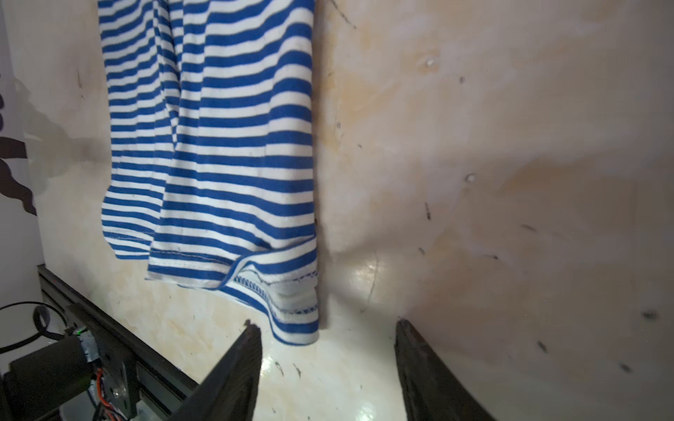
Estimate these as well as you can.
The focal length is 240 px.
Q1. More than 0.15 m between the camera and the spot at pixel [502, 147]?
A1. No

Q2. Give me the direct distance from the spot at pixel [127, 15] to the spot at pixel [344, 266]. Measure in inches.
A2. About 8.9 in.

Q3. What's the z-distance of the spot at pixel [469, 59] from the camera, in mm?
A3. It's about 75 mm away.

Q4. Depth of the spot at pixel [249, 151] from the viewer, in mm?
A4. I'd say 122 mm.

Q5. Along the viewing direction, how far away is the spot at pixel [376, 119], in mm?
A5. 92 mm from the camera.

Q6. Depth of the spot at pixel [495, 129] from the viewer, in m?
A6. The camera is 0.073 m from the spot at pixel [495, 129].

